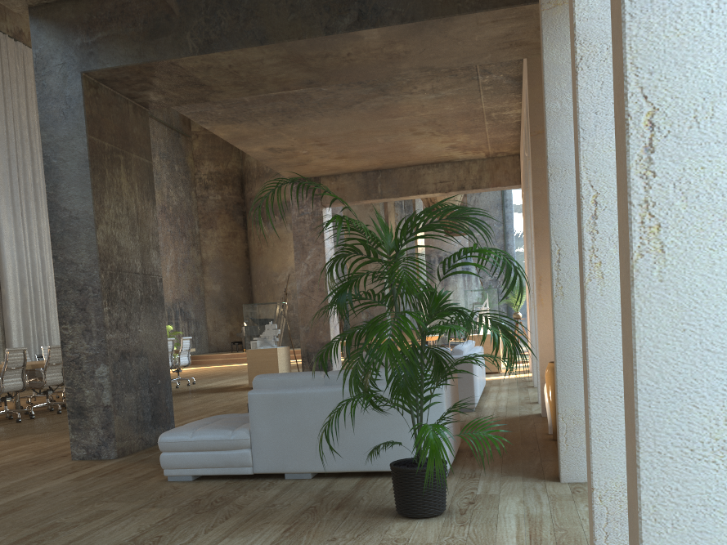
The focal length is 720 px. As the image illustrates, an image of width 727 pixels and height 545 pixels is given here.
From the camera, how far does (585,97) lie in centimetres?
242

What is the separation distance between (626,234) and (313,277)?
488 inches

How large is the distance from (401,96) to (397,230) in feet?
19.9

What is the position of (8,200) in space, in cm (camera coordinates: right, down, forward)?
(-860, -171, 1787)

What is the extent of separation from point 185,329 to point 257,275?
3.81 metres

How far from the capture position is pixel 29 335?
17.8 metres

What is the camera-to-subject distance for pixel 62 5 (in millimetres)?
6364

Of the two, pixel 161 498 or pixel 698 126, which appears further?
pixel 161 498

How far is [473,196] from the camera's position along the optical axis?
64.6 ft

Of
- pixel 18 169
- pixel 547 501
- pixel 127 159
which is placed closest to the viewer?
pixel 547 501

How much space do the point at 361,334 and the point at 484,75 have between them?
244 inches

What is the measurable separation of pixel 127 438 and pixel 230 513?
2707 mm

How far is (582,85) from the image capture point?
7.94 feet

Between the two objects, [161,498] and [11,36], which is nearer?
[161,498]

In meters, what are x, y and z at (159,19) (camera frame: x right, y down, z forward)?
(-1.64, -2.01, 6.17)

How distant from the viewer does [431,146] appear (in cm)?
1214

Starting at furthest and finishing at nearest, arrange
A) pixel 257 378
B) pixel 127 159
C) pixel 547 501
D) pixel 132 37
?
pixel 127 159 → pixel 132 37 → pixel 257 378 → pixel 547 501

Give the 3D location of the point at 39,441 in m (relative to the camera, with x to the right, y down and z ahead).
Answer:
(-3.47, 1.80, 7.51)

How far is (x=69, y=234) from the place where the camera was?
625 cm

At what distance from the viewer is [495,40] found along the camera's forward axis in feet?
20.4

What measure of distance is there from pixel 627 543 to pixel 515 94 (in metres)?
8.10

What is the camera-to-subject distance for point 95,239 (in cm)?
620

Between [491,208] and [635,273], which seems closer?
[635,273]
